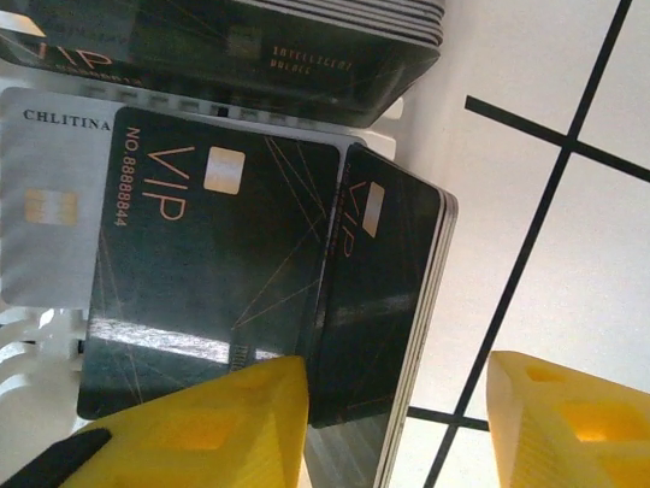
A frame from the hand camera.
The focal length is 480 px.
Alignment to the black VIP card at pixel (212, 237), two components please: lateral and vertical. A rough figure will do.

left: 0.05 m; up: 0.01 m

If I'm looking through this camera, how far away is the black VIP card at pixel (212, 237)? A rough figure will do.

roughly 0.12 m

